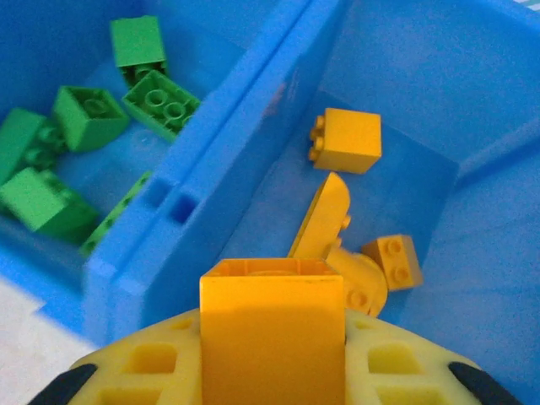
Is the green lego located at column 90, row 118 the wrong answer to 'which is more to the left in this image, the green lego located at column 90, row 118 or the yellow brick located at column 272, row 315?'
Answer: no
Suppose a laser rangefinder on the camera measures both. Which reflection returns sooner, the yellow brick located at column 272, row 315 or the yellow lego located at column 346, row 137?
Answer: the yellow brick
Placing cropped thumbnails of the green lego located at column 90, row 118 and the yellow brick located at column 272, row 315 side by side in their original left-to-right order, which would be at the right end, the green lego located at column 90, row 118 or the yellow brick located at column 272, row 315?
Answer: the yellow brick
